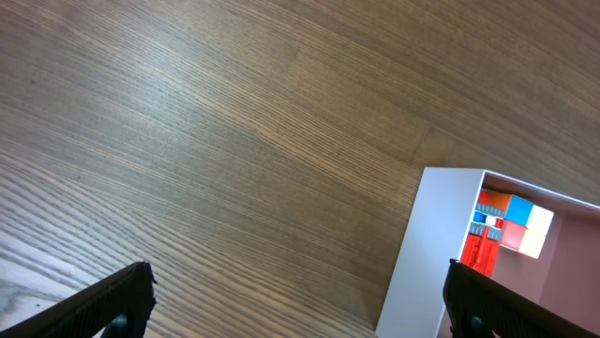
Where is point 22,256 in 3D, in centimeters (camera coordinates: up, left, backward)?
(-8.2, 26.2, -28.4)

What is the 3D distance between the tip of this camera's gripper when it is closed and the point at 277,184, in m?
0.22

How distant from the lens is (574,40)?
356mm

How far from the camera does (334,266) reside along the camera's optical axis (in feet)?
1.06

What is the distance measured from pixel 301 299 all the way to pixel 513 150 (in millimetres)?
292

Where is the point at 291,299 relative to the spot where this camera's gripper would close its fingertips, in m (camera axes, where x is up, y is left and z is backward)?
(-0.102, 0.009, -0.222)

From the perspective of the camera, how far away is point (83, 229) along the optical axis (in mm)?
290

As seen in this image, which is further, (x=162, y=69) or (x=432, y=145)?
(x=432, y=145)

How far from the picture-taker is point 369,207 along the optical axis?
326 millimetres

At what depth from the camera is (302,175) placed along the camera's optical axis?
1.038ft

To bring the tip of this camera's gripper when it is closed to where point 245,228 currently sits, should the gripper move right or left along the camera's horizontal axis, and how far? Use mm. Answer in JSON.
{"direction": "left", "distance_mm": 55}

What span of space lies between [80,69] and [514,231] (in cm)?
44.6

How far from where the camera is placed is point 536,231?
29.6 cm

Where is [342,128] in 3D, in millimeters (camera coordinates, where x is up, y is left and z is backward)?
(44, -44, -321)

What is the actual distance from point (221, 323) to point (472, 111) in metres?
0.35

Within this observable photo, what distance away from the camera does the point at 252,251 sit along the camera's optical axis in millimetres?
311

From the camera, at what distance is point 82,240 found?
290 mm

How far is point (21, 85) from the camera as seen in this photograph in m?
0.28

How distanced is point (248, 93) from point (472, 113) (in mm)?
249

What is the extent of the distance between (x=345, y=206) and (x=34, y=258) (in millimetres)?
305

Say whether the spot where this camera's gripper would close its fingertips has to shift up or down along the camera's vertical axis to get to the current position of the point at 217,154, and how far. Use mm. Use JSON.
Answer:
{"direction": "up", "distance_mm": 49}

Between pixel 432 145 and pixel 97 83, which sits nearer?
pixel 97 83

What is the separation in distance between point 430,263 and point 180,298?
24.3 centimetres

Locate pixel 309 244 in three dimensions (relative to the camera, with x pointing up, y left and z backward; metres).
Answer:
(-0.078, -0.010, -0.319)
